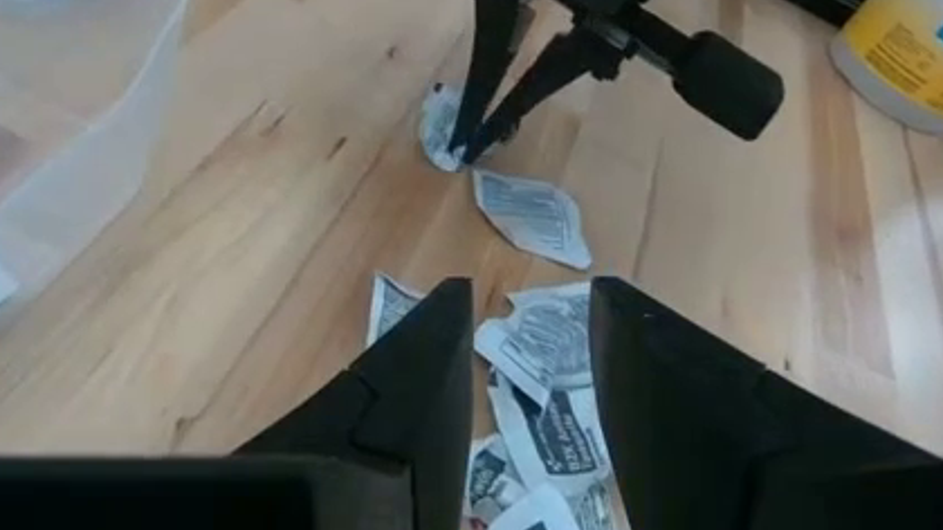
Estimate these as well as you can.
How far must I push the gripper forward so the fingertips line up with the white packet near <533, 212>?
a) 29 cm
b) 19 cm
b)
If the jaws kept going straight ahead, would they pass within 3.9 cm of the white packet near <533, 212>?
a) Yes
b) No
b)
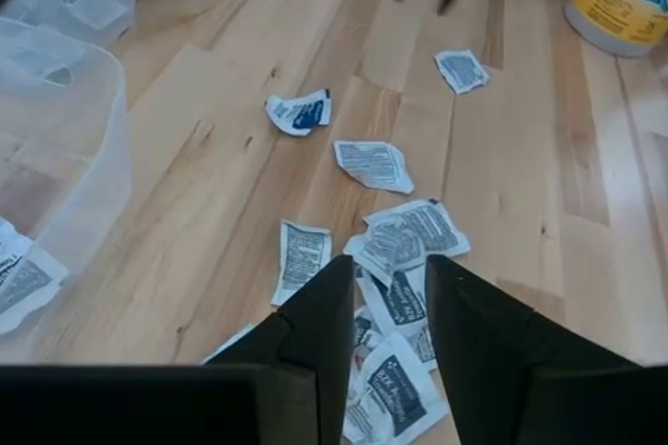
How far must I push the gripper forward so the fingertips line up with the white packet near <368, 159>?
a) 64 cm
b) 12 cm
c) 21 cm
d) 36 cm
c)
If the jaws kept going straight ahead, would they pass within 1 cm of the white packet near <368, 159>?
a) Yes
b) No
b)
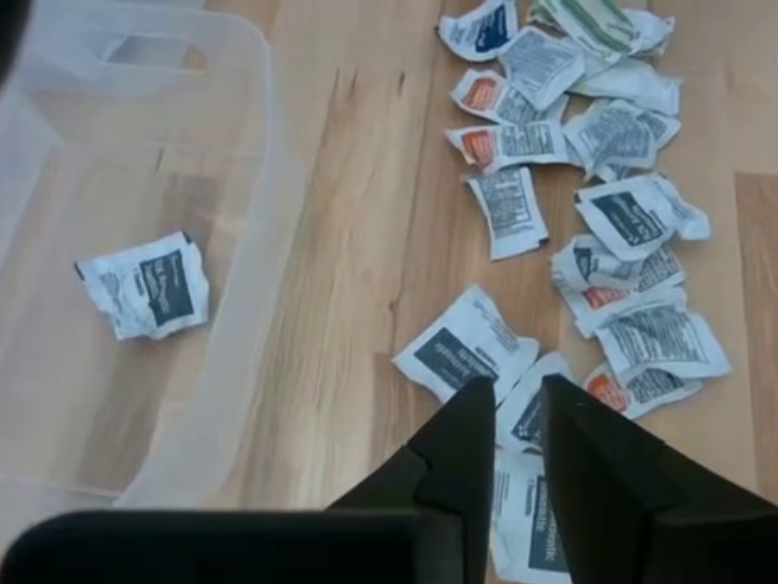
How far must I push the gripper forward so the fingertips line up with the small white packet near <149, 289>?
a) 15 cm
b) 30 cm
a)
